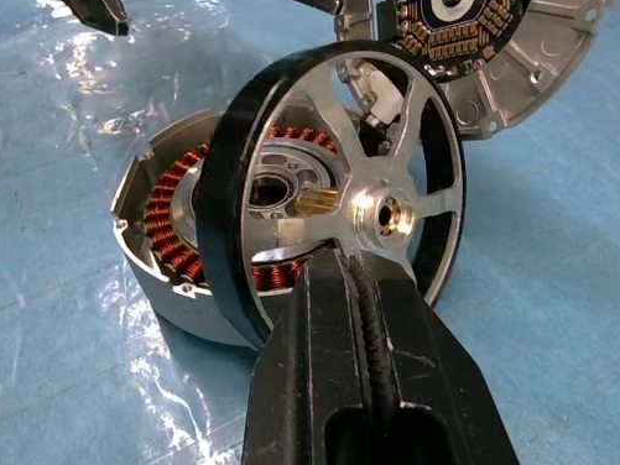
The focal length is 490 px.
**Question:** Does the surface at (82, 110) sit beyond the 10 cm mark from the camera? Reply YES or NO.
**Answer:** YES.

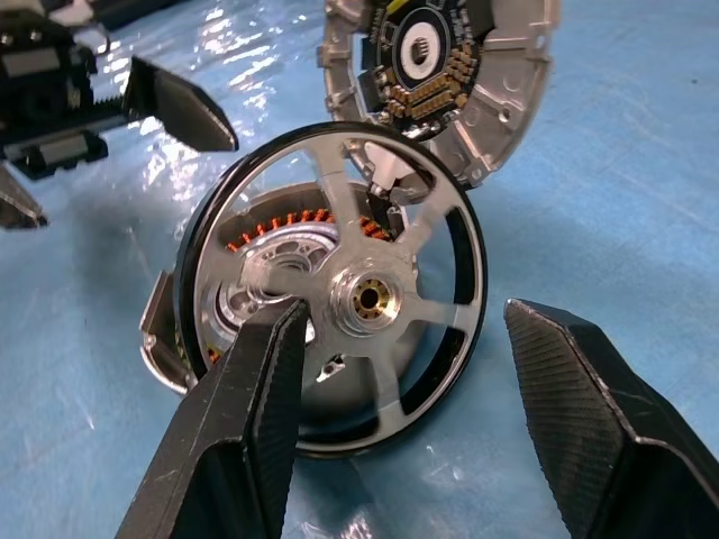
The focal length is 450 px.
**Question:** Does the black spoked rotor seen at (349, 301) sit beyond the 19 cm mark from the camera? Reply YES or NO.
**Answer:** NO.

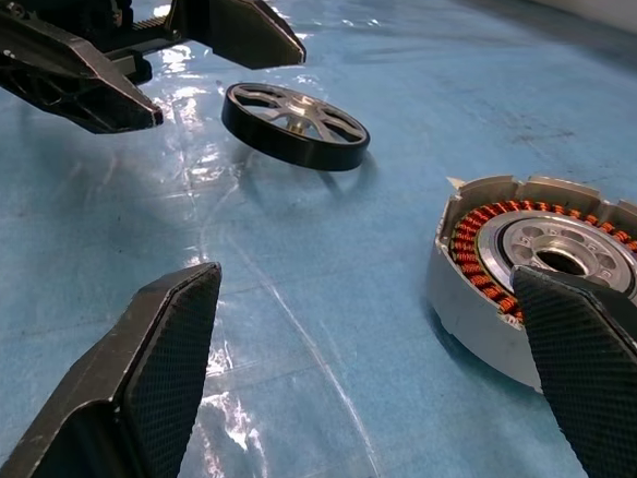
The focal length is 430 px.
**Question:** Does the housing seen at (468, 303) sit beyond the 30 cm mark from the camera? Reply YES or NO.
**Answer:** NO.

